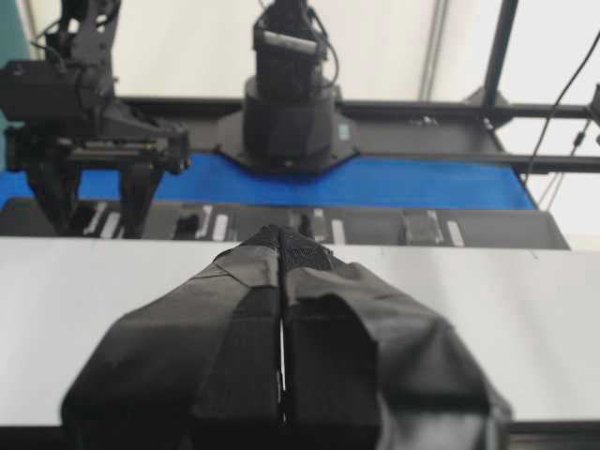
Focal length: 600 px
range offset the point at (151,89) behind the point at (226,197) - 91.6 centimetres.
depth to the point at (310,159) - 79.2 centimetres.
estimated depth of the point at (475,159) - 82.0 centimetres.
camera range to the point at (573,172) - 83.2 centimetres.
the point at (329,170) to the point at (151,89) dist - 100.4 centimetres.
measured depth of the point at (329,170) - 78.9 centimetres.
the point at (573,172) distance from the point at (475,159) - 14.2 centimetres.
